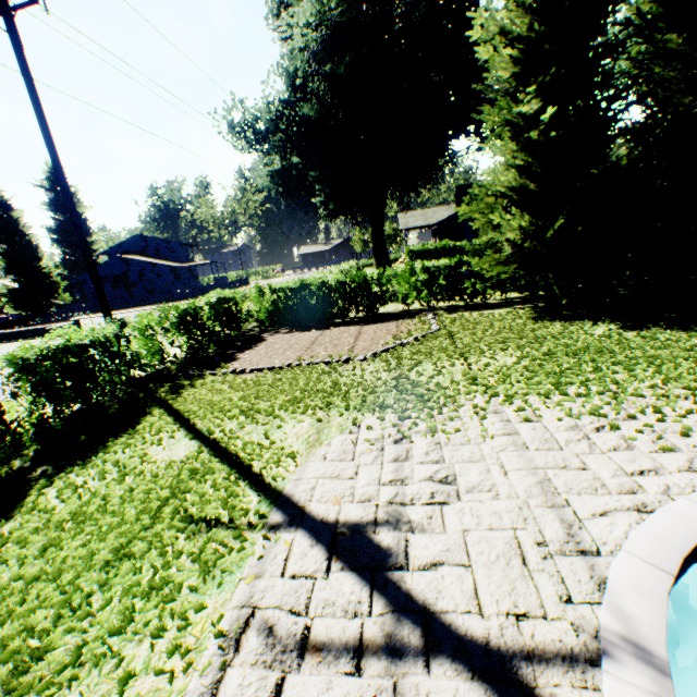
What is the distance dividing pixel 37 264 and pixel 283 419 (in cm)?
5270

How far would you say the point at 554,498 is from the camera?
3371 mm

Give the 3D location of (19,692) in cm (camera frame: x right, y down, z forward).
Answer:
(-224, 234, 237)

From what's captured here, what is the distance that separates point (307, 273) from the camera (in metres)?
65.6

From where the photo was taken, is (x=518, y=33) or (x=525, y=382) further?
(x=518, y=33)

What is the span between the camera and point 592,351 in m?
6.75

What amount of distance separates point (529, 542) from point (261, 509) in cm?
266

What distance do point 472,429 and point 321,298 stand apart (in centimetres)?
992

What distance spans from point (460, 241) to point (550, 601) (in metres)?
45.8

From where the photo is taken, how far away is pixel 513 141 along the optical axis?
9.17 meters

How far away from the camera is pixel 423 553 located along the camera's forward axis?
2992 millimetres

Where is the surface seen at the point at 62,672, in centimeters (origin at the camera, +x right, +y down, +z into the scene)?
(-204, 232, 249)

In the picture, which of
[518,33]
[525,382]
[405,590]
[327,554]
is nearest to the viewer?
[405,590]

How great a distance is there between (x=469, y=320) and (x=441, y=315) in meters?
1.54

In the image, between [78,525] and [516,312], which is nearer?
[78,525]

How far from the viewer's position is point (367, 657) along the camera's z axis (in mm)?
2295

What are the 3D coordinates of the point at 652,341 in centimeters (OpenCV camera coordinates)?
(604, -14, 691)

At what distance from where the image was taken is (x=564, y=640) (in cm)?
222

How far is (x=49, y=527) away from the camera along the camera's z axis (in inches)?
156

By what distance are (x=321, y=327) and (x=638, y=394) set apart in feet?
32.9

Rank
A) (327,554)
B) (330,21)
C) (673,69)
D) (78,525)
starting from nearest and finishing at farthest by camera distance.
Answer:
(327,554), (78,525), (673,69), (330,21)

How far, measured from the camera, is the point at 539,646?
7.25ft
